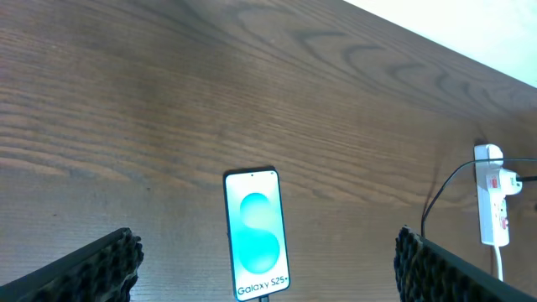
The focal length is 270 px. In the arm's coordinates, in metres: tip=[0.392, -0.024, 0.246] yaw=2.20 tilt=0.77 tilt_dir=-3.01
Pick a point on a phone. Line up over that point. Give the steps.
Phone: at (254, 210)
Spot straight below the gripper: (178, 217)
Gap right in the picture ≈ 0.094 m
Gap up in the picture ≈ 0.010 m
Picture right, in the arm's axes = (cos(yaw), sin(yaw)) = (cos(2.20), sin(2.20)) = (-0.589, 0.808)
Picture up, in the arm's axes = (-sin(yaw), cos(yaw)) = (-0.808, -0.589)
Move = gap right × picture right + gap up × picture up = 0.094 × (-0.589, 0.808) + 0.010 × (-0.808, -0.589) = (-0.063, 0.070) m
Target = tip + move = (0.392, -0.024) + (-0.063, 0.070) = (0.329, 0.046) m
Length of the move = √((-0.063)² + 0.070²) = 0.094 m
Lined up to begin with (within 0.02 m)? 0.094 ≥ 0.02, so no
